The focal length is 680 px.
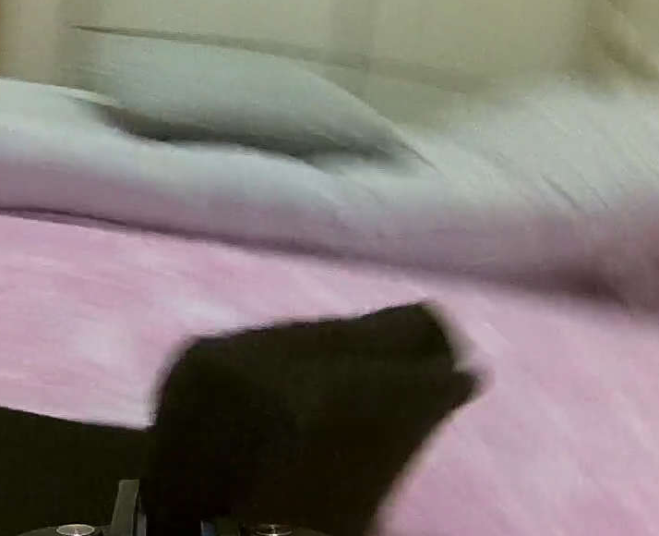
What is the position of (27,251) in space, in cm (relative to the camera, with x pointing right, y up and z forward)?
(-33.9, 2.2, 72.7)

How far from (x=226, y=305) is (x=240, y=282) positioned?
73 mm

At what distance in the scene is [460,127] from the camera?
143.7cm

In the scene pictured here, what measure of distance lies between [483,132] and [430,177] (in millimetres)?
423

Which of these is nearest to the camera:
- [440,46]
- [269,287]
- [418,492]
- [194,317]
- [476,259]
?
[418,492]

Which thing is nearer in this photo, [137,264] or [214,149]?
[137,264]

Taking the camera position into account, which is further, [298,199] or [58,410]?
[298,199]

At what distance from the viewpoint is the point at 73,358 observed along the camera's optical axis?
0.52 m

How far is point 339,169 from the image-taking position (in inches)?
36.84

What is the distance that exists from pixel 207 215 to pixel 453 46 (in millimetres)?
1687

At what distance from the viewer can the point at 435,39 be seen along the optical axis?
2221mm

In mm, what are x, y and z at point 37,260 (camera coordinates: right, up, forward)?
(-317, 12, 707)

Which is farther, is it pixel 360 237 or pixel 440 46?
pixel 440 46

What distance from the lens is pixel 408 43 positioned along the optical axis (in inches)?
87.32

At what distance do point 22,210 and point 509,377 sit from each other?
590 millimetres

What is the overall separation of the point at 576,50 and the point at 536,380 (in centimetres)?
198.0

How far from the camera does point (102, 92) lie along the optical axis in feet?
3.32

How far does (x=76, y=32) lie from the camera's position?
2074mm

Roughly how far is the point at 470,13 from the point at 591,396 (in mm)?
1862

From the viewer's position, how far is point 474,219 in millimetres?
840

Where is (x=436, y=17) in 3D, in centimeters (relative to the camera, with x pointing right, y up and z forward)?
(38.6, 83.3, 219.8)

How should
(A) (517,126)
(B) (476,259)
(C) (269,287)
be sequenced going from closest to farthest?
(C) (269,287) → (B) (476,259) → (A) (517,126)

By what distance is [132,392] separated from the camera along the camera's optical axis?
1.605 feet
